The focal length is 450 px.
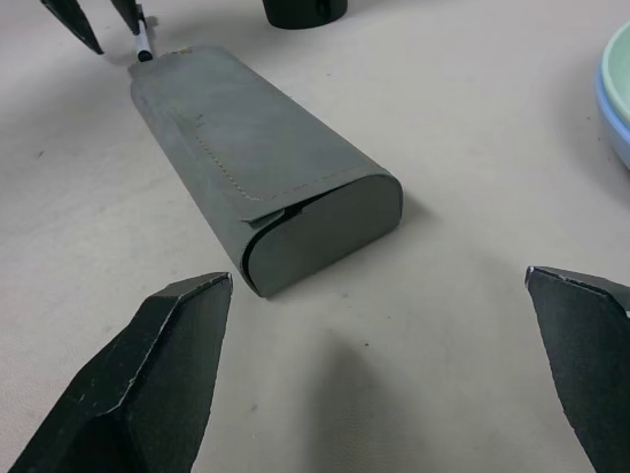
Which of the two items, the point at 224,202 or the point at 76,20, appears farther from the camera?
the point at 76,20

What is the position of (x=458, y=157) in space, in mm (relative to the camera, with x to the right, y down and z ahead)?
(57, -31, 176)

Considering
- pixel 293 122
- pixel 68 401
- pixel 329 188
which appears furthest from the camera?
pixel 293 122

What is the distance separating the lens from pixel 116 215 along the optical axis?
18.8 cm

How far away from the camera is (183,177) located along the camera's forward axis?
0.17 metres

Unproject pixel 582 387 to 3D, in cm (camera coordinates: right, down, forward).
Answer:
(4.8, 2.7, 7.9)

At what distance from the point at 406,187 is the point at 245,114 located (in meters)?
0.07

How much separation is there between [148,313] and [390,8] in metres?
0.28

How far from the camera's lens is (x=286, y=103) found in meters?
0.17

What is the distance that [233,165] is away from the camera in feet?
0.47

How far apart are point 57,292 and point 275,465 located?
105mm

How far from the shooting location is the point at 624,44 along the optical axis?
0.17 metres

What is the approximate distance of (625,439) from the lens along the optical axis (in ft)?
0.22

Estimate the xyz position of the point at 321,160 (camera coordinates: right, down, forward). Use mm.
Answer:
(2, -23, 137)

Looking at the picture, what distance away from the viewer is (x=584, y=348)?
0.255ft

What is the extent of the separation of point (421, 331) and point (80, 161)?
0.18 metres

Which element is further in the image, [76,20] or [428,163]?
[76,20]

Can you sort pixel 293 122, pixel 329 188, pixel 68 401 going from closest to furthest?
pixel 68 401 → pixel 329 188 → pixel 293 122

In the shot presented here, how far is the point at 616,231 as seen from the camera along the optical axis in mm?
138

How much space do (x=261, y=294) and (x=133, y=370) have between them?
2.90 inches

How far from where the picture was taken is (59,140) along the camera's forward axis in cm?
24.1

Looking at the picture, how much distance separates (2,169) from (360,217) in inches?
7.80

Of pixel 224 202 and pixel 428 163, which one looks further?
pixel 428 163
